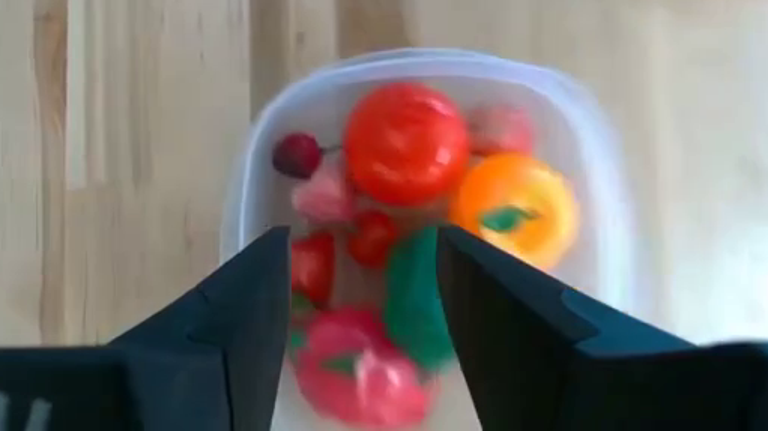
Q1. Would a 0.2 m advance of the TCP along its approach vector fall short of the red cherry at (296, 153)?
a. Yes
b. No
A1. b.

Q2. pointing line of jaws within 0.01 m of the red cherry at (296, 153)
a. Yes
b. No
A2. b.

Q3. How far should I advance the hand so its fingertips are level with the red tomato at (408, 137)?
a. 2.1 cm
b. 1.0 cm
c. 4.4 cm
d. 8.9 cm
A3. d.

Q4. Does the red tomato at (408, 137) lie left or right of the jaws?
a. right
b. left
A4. a.

